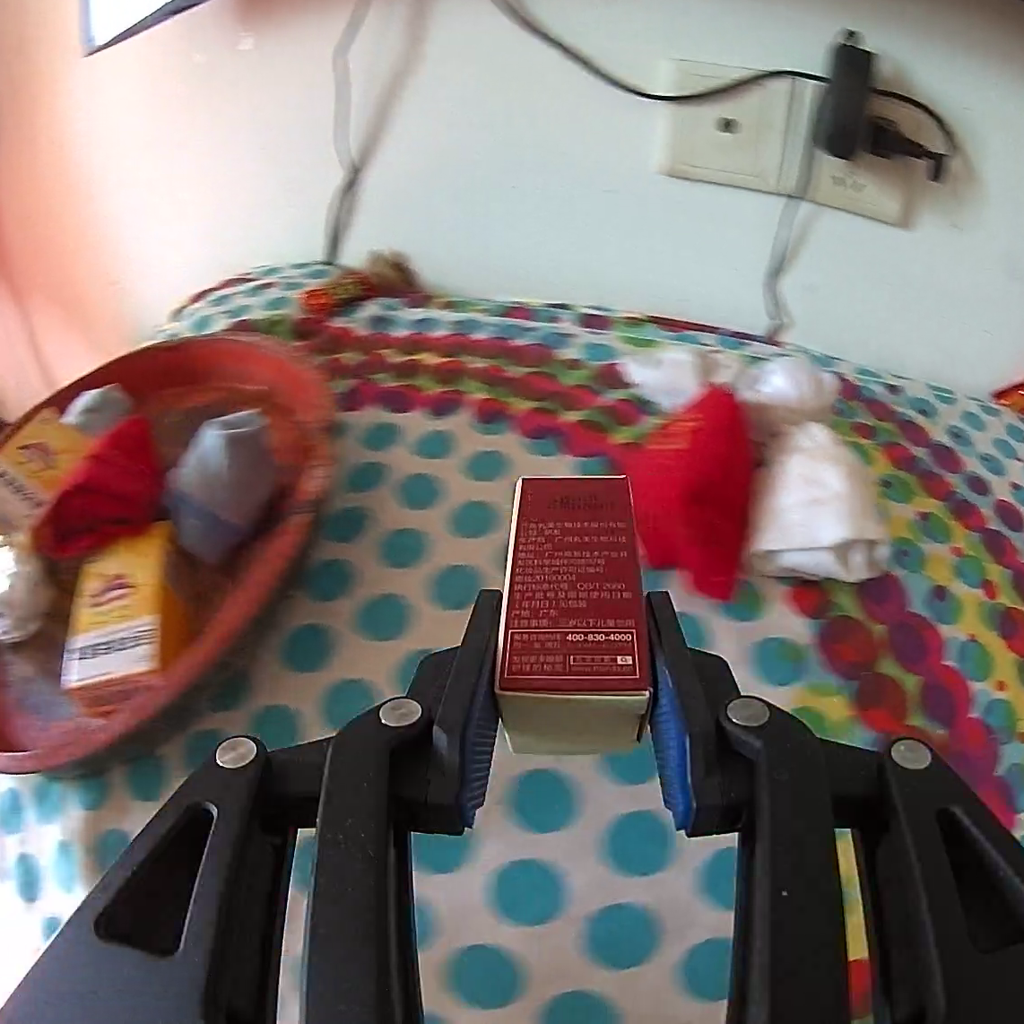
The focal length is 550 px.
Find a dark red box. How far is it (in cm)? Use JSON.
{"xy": [572, 585], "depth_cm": 10.9}
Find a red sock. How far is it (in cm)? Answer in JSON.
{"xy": [693, 496], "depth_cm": 22.2}
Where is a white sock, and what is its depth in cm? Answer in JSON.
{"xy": [819, 514], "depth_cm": 21.5}
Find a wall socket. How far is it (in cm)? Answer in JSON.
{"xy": [783, 146], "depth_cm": 29.5}
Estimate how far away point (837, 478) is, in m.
0.22
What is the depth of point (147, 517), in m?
0.20
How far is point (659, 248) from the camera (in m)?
0.38
